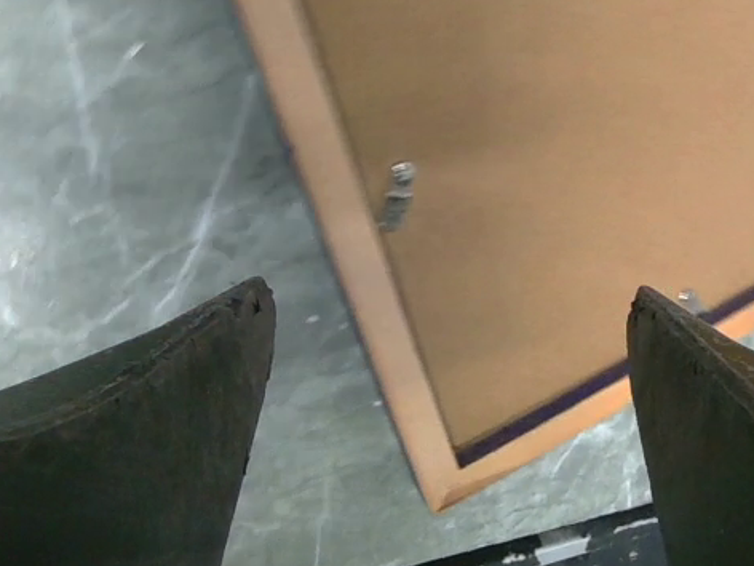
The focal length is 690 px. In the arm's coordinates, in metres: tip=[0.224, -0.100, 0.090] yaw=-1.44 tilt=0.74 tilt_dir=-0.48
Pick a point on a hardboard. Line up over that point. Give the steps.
Hardboard: pixel (647, 24)
Spot straight below the gripper: (356, 212)
Offset right in the image ≈ 0.109 m
Offset up in the image ≈ 0.053 m
Image right, in the arm's axes = (cos(yaw), sin(yaw)) = (cos(-1.44), sin(-1.44)) = (0.130, -0.991)
Image up, in the arm's axes = (-sin(yaw), cos(yaw)) = (0.991, 0.130)
Move = offset right × image right + offset up × image up = 0.109 × (0.130, -0.991) + 0.053 × (0.991, 0.130) = (0.067, -0.101) m
Target = tip + move = (0.224, -0.100) + (0.067, -0.101) = (0.291, -0.201) m
Distance to move = √(0.067² + (-0.101)²) = 0.121 m
Already lined up (within 0.02 m)? 0.121 ≥ 0.02, so no
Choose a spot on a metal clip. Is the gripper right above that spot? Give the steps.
Metal clip: pixel (403, 170)
Spot straight below the gripper: (356, 212)
Offset right in the image ≈ 0.018 m
Offset up in the image ≈ 0.009 m
Image right, in the arm's axes = (cos(yaw), sin(yaw)) = (cos(-1.44), sin(-1.44)) = (0.130, -0.991)
Image up, in the arm's axes = (-sin(yaw), cos(yaw)) = (0.991, 0.130)
Move = offset right × image right + offset up × image up = 0.018 × (0.130, -0.991) + 0.009 × (0.991, 0.130) = (0.011, -0.017) m
Target = tip + move = (0.224, -0.100) + (0.011, -0.017) = (0.235, -0.117) m
Distance to move = √(0.011² + (-0.017)²) = 0.02025 m
Lined up (within 0.02 m)? 0.02025 ≥ 0.02, so no
